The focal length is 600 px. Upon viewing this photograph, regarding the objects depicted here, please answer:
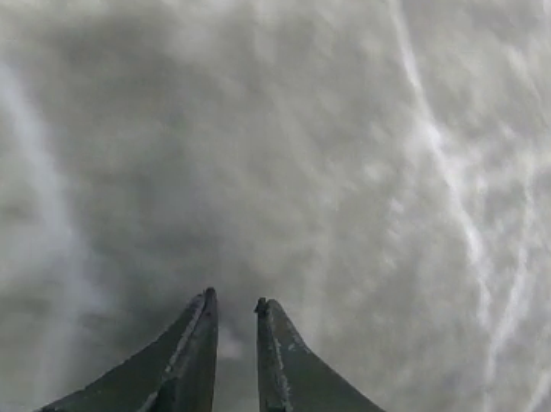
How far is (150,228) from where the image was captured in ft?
0.479

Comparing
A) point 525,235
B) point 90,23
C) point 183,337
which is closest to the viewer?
point 183,337

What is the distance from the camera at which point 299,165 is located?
0.542ft

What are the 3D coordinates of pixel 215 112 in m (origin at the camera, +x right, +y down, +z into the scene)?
(-0.015, -0.024, 0.152)

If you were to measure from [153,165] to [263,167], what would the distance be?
3.0 centimetres

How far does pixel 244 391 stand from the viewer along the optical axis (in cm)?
16.2

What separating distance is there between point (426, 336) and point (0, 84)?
0.470ft

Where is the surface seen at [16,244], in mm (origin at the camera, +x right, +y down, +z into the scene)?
(-58, 9, 131)

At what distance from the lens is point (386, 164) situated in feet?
0.589

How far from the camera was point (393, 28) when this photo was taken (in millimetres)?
177

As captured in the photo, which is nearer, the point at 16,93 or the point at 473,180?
the point at 16,93

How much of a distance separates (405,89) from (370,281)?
5.8 cm

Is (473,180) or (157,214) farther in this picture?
(473,180)

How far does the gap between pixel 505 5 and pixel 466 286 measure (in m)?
0.092

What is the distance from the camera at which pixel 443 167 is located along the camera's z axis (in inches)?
7.50

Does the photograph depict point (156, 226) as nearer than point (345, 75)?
Yes

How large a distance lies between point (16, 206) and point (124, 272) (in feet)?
0.096

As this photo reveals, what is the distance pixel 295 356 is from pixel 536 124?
0.149m

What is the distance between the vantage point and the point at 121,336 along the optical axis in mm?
144

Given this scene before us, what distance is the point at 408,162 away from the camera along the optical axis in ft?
0.602

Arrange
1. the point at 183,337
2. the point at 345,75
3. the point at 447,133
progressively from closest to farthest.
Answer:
the point at 183,337, the point at 345,75, the point at 447,133

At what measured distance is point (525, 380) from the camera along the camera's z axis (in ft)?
0.717

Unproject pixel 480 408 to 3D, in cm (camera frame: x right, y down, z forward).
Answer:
(7.2, 7.1, 20.8)
